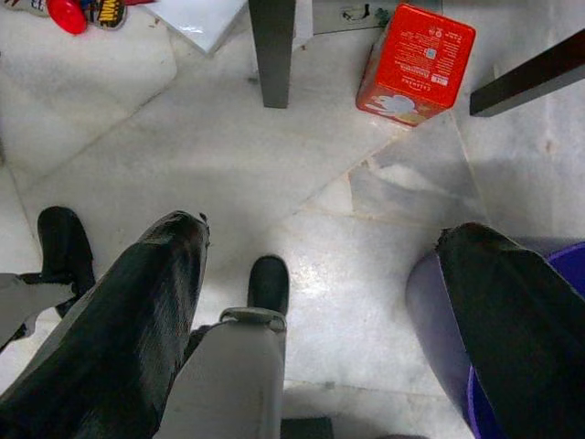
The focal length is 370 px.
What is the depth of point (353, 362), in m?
0.65
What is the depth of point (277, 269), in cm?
61.6
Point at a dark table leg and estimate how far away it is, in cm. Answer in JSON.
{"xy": [518, 91], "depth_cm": 51.8}
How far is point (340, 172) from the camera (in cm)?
64.0
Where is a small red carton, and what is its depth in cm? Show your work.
Position in the image: (411, 82)
Edges: (371, 52), (460, 82)
Size in pixels = √((460 - 371)² + (82 - 52)²) = 94 px
Actual size ≈ 13.3 cm
Depth = focal length · actual size / size in pixels = 370 · 13.3 / 94 = 52.4 cm
